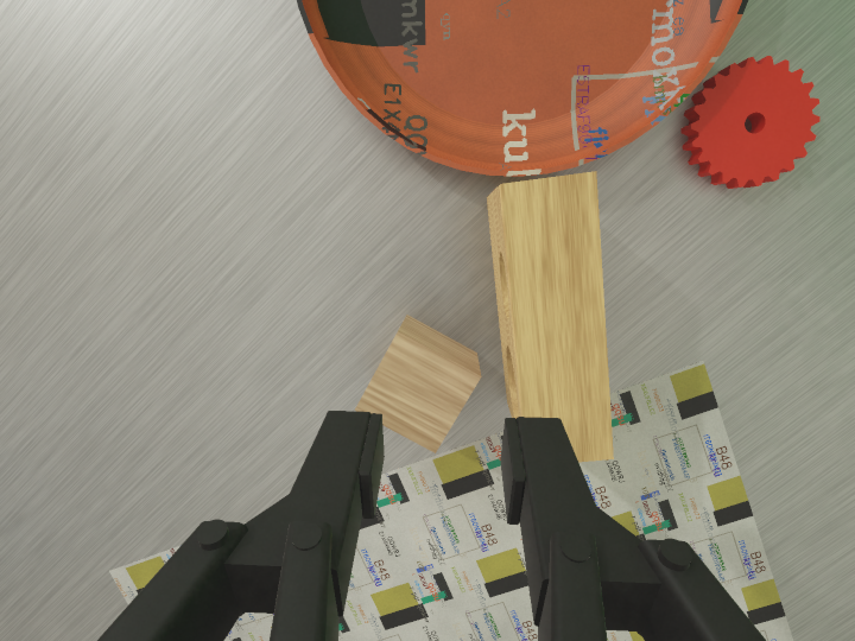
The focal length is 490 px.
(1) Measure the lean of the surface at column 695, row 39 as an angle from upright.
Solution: ~53 deg
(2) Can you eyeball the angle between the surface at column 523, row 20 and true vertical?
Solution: ~90 deg
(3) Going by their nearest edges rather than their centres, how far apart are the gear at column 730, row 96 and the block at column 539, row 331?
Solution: ~2.0 inches
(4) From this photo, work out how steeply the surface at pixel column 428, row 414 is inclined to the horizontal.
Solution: ~0 deg
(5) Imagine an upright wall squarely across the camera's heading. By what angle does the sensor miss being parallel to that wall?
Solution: ~79 deg
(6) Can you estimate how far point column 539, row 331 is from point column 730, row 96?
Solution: ~4.7 inches
